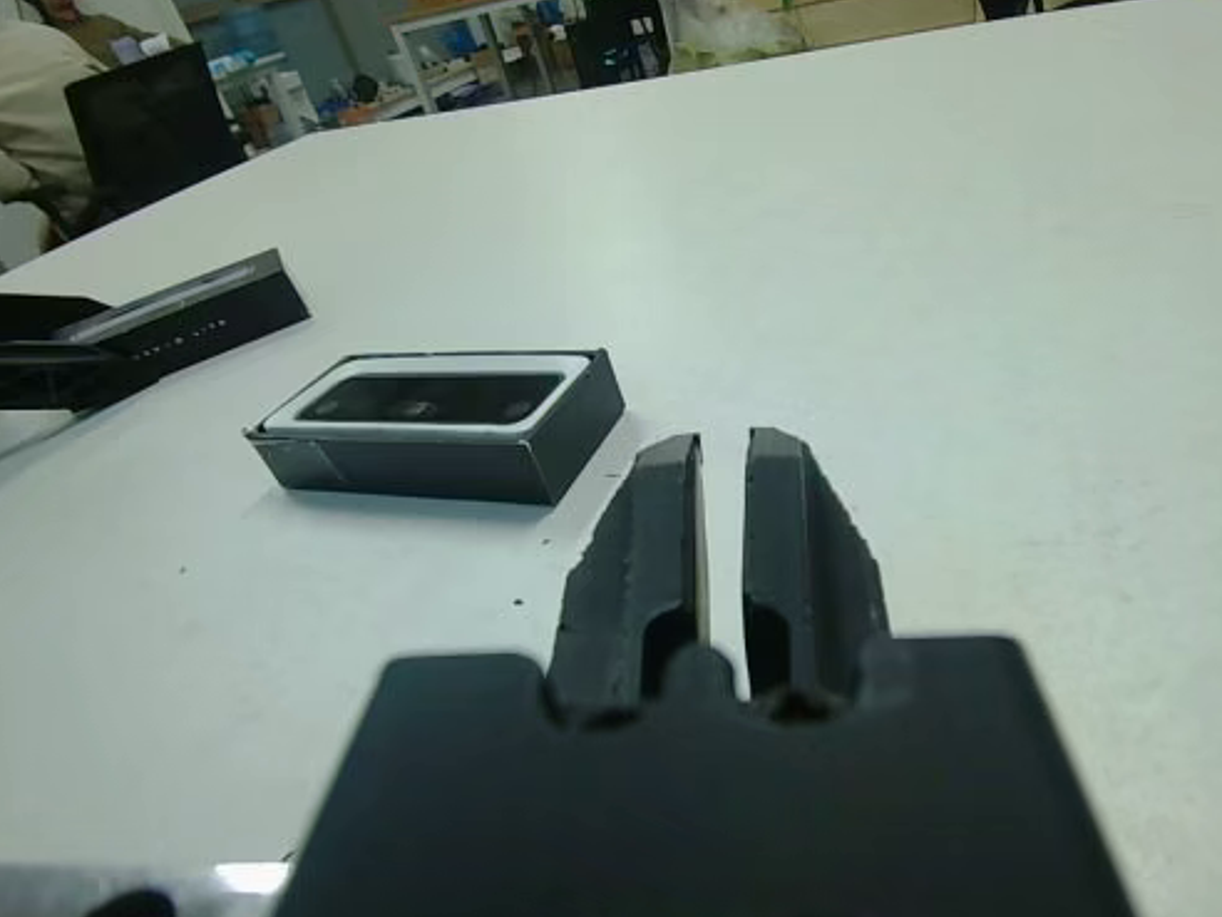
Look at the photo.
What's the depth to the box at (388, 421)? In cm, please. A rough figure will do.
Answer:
~21 centimetres
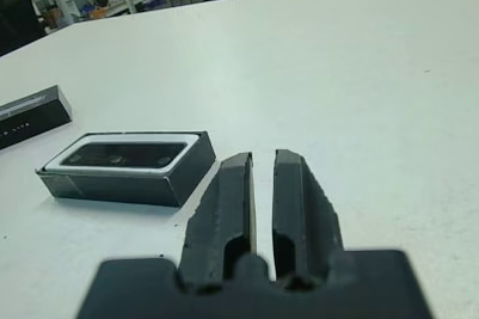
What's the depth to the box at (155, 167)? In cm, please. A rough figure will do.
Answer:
~20 centimetres
